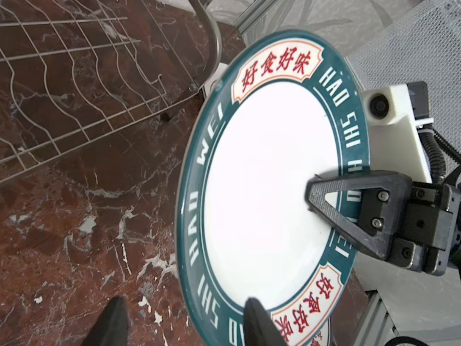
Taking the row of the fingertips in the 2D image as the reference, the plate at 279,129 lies above it.
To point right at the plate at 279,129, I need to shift 6.4 cm right and 1.3 cm up.
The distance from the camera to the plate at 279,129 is 19.5 cm.
